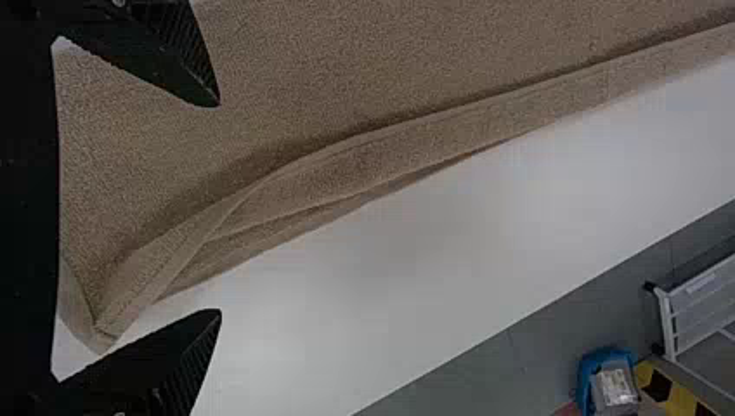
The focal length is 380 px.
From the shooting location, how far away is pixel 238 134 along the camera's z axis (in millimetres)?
236

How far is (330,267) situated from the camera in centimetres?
29.2

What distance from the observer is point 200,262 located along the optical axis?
25.3 cm

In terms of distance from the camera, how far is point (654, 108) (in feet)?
1.056

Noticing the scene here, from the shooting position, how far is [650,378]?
5.529 ft

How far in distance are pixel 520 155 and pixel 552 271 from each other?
12.1 centimetres

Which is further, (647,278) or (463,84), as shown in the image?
(647,278)

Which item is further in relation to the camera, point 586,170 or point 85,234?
point 586,170

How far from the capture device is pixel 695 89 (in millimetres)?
326

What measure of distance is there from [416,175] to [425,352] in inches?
6.56

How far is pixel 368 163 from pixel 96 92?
6.40 inches

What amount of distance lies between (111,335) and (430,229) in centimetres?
22.4

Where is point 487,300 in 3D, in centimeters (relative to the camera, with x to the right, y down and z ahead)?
(10.4, 8.6, 34.0)

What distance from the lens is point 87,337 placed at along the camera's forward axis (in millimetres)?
214

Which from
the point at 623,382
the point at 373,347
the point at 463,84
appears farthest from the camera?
the point at 623,382

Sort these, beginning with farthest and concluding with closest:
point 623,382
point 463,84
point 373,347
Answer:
point 623,382, point 373,347, point 463,84

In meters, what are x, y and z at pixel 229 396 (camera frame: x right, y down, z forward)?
(-0.116, 0.154, 0.303)

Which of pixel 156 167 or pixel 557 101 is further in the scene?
pixel 557 101

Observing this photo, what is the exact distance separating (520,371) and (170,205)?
1.676 meters

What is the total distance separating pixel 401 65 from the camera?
24.8 centimetres

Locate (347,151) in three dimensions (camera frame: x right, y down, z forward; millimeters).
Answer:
(-17, -36, 248)

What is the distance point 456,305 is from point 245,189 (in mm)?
209

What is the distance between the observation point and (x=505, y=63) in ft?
0.878
